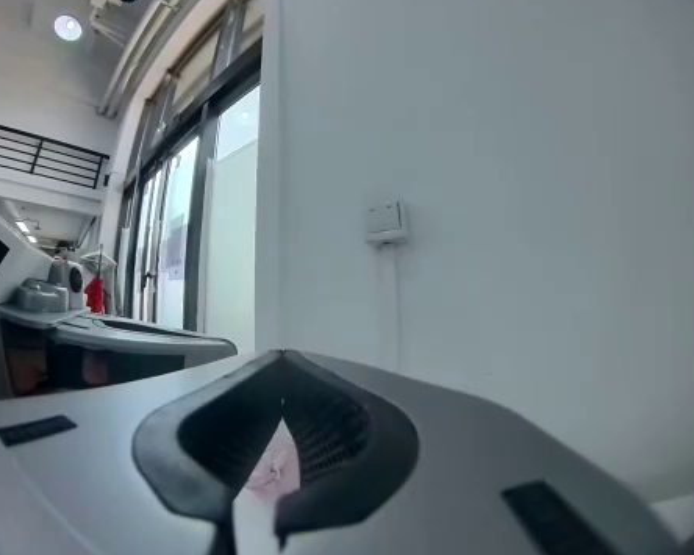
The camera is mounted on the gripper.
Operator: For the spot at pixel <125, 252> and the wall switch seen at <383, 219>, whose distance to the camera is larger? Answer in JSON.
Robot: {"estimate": "spot at pixel <125, 252>"}
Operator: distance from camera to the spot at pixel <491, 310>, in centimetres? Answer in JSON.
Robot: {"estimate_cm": 40.8}
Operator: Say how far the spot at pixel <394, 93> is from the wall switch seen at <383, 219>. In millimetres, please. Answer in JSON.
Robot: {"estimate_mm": 321}
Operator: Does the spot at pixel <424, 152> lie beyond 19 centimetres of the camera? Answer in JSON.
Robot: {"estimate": true}
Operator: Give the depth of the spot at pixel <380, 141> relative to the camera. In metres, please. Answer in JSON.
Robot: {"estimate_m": 0.492}
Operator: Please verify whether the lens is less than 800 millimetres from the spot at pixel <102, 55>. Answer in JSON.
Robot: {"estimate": false}
